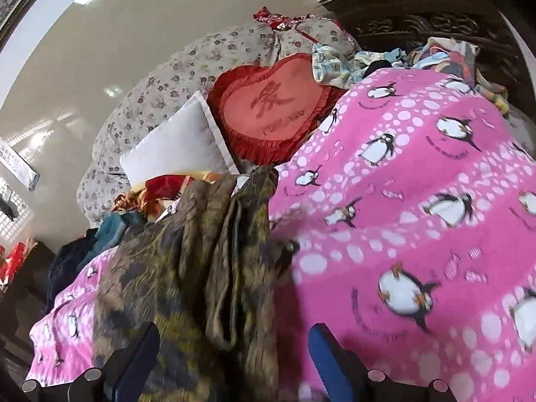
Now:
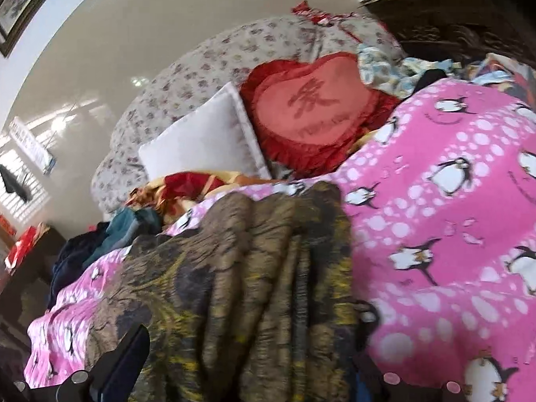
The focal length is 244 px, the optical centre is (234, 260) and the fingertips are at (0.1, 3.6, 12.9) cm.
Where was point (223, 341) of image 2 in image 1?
[190, 262]
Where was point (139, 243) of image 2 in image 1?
[130, 231]
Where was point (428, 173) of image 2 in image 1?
[359, 151]
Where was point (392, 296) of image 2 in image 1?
[312, 235]
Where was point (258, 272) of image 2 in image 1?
[210, 221]
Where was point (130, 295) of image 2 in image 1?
[129, 261]
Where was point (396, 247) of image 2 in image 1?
[331, 210]
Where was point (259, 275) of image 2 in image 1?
[210, 222]
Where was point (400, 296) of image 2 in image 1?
[319, 235]
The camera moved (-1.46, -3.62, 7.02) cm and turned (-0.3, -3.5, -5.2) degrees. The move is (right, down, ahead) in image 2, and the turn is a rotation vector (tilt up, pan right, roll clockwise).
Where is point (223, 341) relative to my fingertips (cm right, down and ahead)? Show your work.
Same point in image 1: (190, 262)
Lens distortion: small
With the camera's turn undone = (190, 262) rotated by (0.3, 3.5, 5.2) degrees = (205, 257)
Disparity in y = 257 − 341 = -84 px
Pixels from centre = 257 − 260 = -3 px
Depth = (focal length × move down − pixels from centre × move ahead) ÷ disparity = (244 × (-3.62) − (-3) × 7.02) ÷ (-84) = (-883.28 − (-21.06)) ÷ (-84) = -862.22 ÷ (-84) = 10.3 cm
Right of the camera ≈ -0.5 cm
Down from the camera ≈ 3.6 cm
Offset = (right, down, depth) − fingertips = (-0.5, 3.6, 10.3) − (0.1, 3.6, 12.9) = (-0.6, 0.0, -2.6) cm
Is that point where the fingertips would close? maybe
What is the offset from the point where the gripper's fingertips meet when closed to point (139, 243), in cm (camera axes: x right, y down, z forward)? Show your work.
Same point in image 1: (130, 231)
Lens distortion: too large to triangulate
Depth by eye ≈ 26.5 cm
Right of the camera ≈ -10.9 cm
Down from the camera ≈ -2.0 cm
Offset = (right, down, depth) − fingertips = (-10.9, -2.0, 26.5) − (0.1, 3.6, 12.9) = (-11.0, -5.6, 13.6) cm
Is that point where the fingertips would close? no
